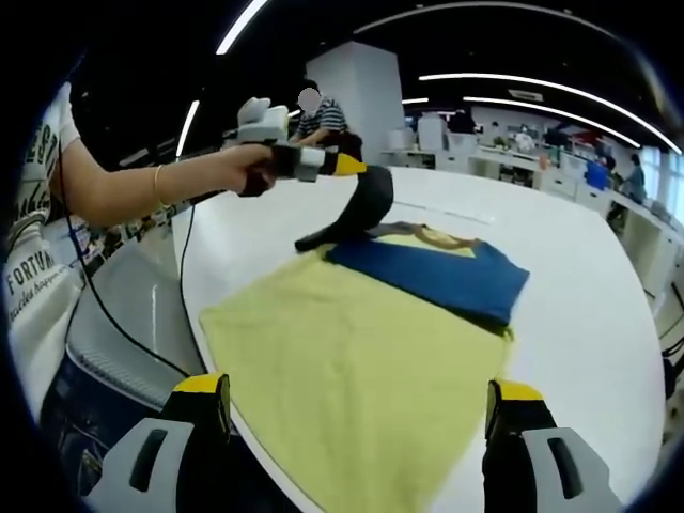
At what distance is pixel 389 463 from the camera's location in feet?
0.410

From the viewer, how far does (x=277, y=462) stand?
13.0 centimetres

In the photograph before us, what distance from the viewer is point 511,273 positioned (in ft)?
0.917

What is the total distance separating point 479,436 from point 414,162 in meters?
3.469

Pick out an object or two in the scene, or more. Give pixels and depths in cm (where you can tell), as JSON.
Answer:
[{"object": "table", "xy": [577, 278]}, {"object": "shirt", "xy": [353, 374], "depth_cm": 20.0}, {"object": "dark sleeve", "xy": [363, 208], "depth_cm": 33.3}, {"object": "blue panel", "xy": [433, 280], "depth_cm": 29.3}, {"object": "collar", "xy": [444, 244], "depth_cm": 37.4}]

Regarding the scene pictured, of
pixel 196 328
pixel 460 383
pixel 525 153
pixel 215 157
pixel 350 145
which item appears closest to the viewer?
pixel 460 383

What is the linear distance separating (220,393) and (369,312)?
0.675 ft

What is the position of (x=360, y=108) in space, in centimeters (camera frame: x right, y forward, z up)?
(9.0, 228.5, 209.3)

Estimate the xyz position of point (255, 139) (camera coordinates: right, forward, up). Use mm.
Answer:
(-122, 228, 170)

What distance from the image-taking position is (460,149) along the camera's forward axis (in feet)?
6.405

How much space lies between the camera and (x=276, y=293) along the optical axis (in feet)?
1.055

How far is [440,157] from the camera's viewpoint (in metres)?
2.067

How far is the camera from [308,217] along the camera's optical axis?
597 mm

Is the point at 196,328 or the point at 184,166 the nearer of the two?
the point at 184,166

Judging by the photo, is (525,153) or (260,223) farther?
(525,153)

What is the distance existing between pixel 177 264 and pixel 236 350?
0.433 metres

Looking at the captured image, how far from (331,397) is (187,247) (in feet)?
2.229

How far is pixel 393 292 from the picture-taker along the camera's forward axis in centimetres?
29.3
